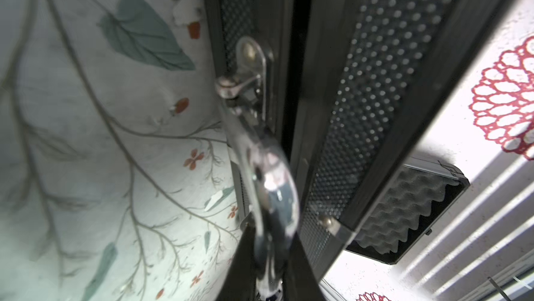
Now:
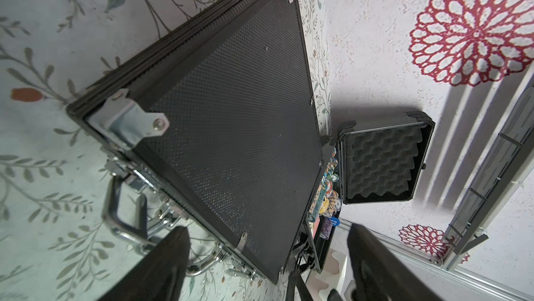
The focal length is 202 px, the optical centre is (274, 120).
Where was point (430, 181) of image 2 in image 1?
[422, 251]
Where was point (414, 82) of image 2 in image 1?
[459, 129]
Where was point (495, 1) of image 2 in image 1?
out of view
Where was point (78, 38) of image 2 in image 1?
out of view
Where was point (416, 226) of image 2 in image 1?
[381, 297]
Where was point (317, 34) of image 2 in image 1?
hidden
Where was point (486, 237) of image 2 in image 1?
out of view
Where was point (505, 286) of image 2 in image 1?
out of view
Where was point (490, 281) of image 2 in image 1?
out of view
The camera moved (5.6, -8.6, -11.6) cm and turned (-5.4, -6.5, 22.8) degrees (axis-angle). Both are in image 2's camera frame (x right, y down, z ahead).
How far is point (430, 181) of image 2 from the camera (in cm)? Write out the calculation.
In image 1: (422, 251)
Lens distortion: small, but non-square pixels can throw off triangulation
Depth ~ 60.7 cm
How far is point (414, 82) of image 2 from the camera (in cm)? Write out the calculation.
In image 1: (459, 129)
Lens distortion: small
Without the rotation = (459, 129) rotated by (5.4, 6.5, -22.8) degrees = (493, 23)
Shift in x = 493 - 414 = 79 px
Pixels from centre = 493 - 274 = 219 px
Depth = (focal length * move right - pixels from centre * move ahead) / shift = (202 * 5.6 - 219 * (-11.6)) / 79 = (1131.2 - (-2540.4)) / 79 = 3671.6 / 79 = 46.5 cm
